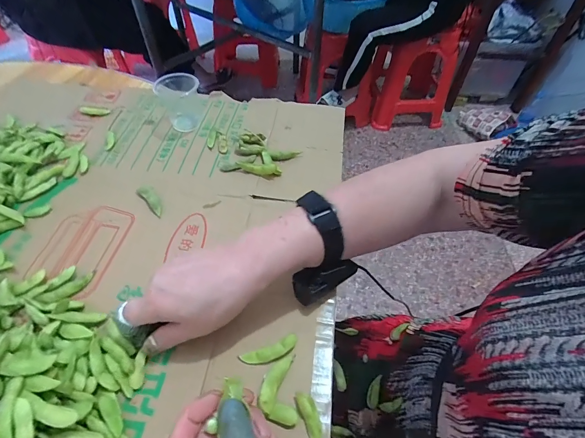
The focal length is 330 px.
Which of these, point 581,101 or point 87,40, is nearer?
point 87,40

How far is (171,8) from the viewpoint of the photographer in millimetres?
1613

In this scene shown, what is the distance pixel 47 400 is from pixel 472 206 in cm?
38.4

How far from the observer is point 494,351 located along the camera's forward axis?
10.09 inches

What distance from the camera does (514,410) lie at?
232 mm

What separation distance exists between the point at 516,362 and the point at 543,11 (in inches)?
73.26

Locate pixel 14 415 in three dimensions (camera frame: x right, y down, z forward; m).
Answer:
(-0.191, 0.135, 0.225)

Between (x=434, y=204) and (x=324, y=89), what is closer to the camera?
(x=434, y=204)

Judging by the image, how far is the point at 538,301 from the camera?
23.3 centimetres

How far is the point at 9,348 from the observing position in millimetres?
254

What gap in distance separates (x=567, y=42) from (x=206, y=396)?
2024mm

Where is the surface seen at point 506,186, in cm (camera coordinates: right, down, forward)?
(16.9, -2.6, 25.9)

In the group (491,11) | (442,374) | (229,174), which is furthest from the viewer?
(491,11)

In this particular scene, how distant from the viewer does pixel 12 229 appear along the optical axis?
390mm

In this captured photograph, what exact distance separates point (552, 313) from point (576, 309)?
0.047 ft

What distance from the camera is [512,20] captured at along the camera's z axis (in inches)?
66.31

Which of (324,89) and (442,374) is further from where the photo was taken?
(324,89)

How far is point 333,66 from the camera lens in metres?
1.697

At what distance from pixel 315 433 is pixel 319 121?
1.397 ft

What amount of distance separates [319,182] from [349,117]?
1.316 meters

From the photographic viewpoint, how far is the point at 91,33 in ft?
4.124

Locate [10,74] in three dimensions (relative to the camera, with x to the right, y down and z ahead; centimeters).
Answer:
(-50.4, -25.9, 58.5)

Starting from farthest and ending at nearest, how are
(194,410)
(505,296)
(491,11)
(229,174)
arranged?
(491,11) → (229,174) → (505,296) → (194,410)
